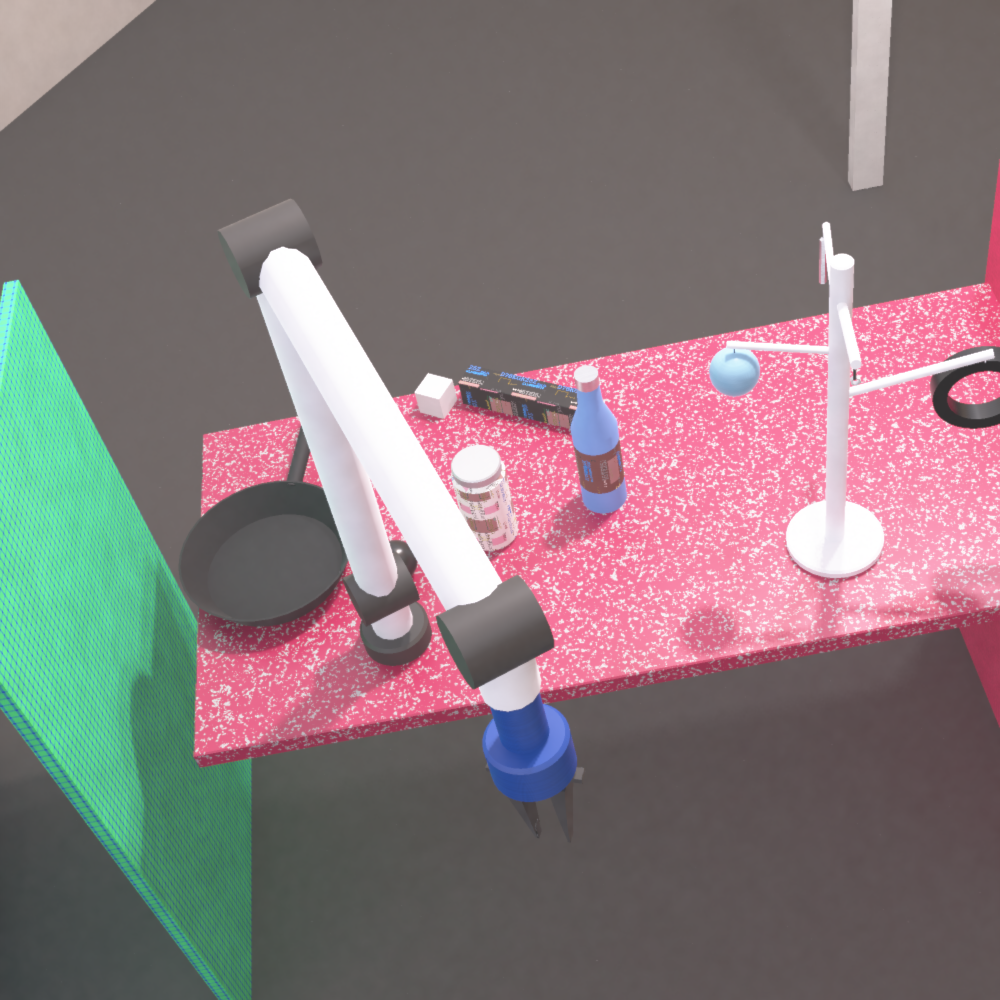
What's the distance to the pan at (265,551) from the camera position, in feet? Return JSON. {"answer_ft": 6.6}
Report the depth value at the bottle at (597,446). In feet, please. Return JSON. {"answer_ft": 6.1}
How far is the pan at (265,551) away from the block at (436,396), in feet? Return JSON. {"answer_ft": 1.1}
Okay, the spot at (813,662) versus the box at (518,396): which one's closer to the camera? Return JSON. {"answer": "box at (518,396)"}
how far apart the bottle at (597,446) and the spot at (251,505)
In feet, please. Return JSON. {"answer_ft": 1.7}
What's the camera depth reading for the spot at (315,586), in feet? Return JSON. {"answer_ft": 6.4}
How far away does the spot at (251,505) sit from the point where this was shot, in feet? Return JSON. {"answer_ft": 6.7}
